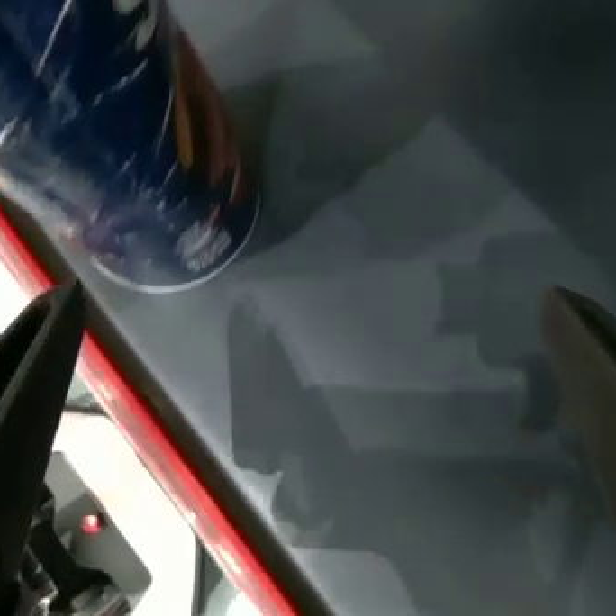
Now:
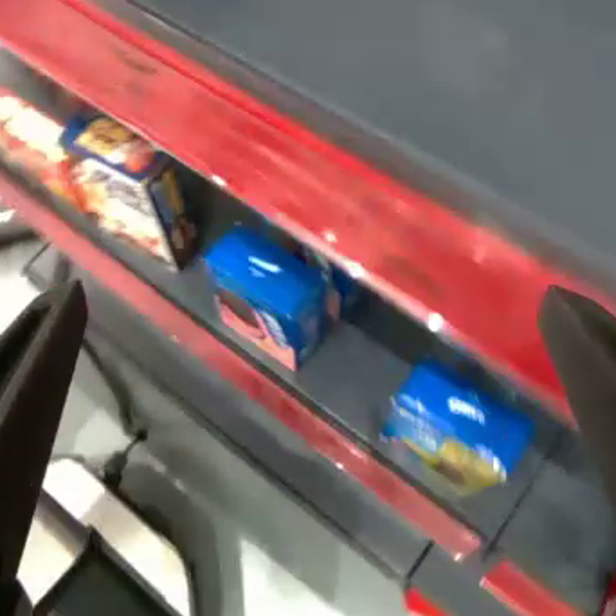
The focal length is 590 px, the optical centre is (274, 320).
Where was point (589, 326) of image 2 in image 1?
on the gripper
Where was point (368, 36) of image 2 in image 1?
[416, 583]
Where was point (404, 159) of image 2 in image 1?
out of view
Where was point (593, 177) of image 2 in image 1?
out of view
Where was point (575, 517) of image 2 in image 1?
out of view
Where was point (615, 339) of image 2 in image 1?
on the gripper
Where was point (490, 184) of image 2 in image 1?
out of view
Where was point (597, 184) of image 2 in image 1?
out of view
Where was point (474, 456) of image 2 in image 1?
out of view
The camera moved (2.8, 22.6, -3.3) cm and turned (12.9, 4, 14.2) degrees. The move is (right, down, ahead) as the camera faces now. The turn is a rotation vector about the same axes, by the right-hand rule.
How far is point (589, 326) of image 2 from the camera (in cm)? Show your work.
Same point in image 1: it moves with the camera, so can't triangulate
Depth by eye ≈ 10.6 cm
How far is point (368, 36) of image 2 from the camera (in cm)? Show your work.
Same point in image 1: (416, 583)
Lens distortion: small
Corrected for the turn = (416, 583) rotated by (-12.9, -4, -14.2) degrees = (473, 709)
Shift in y = 709 - 36 = 673 px
Pixels from centre = 709 - 320 = 389 px
Depth = (focal length * move down - pixels from centre * move ahead) / shift = (590 * 22.6 - 389 * (-3.3)) / 673 = (13334 - (-1283.7)) / 673 = 14617.7 / 673 = 21.7 cm
